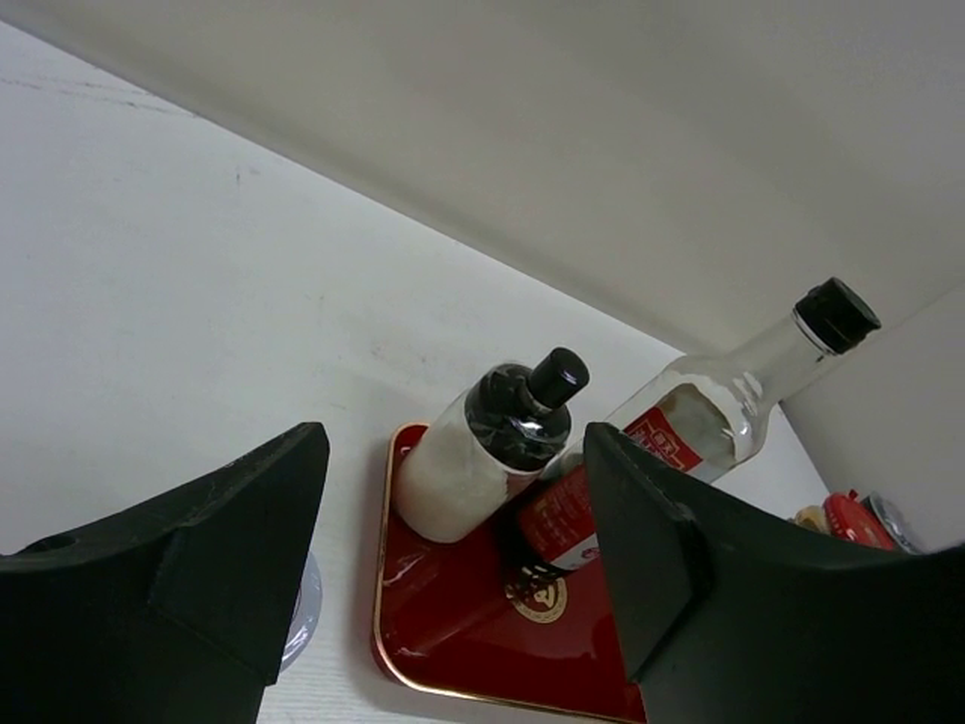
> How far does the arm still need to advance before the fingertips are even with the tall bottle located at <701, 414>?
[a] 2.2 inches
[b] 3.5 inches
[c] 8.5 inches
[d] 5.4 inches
b
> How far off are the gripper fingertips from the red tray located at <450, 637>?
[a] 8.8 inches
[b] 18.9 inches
a
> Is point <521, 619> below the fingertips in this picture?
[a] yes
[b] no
a
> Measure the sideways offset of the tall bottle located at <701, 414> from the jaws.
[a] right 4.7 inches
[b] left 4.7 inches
a
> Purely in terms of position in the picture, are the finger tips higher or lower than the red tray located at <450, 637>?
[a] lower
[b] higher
b
